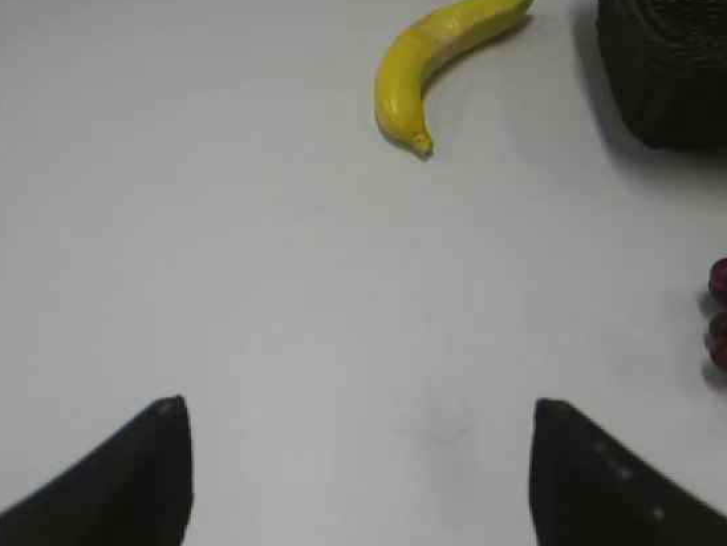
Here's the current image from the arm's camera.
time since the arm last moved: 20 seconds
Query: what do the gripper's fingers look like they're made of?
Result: maybe dark plastic or rubber
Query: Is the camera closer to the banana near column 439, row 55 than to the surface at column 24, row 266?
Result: No
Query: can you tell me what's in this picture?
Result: a banana lies on a plain white surface, with a black container in the top right corner, some dark red round things at the right edge, and two dark gripper fingers at the bottom.
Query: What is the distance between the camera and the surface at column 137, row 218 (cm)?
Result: Somewhere near 43 cm.
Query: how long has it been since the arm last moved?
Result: it's been 20 seconds since the arm last moved.
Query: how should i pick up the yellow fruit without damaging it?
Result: grip it gently around the middle and don't squeeze hard, since it could bruise.
